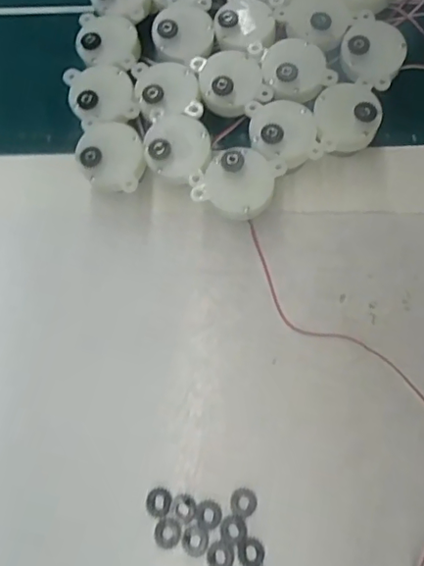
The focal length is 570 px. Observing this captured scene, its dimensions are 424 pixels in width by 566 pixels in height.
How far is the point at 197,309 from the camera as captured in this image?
27.1cm

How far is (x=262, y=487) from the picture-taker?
0.250m

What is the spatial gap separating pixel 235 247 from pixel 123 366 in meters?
0.075

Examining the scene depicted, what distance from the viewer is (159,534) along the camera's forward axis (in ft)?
0.817

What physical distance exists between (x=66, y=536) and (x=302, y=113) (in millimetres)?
209

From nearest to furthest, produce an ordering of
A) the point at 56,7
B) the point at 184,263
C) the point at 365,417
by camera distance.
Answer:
the point at 365,417
the point at 184,263
the point at 56,7

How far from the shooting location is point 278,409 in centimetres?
25.7

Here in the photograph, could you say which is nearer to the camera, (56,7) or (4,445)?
(4,445)

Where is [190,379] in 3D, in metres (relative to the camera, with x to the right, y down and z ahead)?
(-0.009, 0.040, 0.263)

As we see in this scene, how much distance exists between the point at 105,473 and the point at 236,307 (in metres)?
0.088

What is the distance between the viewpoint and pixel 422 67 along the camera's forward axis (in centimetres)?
28.8

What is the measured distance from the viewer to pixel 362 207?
0.272m

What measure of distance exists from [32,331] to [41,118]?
0.114 meters

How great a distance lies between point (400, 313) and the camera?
0.848 feet

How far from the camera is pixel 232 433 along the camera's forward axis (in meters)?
0.255

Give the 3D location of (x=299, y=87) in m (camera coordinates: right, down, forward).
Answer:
(0.043, -0.097, 0.267)

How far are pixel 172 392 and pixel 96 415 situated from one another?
1.42 inches

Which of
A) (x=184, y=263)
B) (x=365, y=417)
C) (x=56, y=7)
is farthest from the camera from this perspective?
(x=56, y=7)

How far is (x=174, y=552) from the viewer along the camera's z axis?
0.246 m

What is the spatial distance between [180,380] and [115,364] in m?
0.033

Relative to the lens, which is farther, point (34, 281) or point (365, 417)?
point (34, 281)

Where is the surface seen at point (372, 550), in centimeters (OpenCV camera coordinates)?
(6.3, 10.0, 23.8)
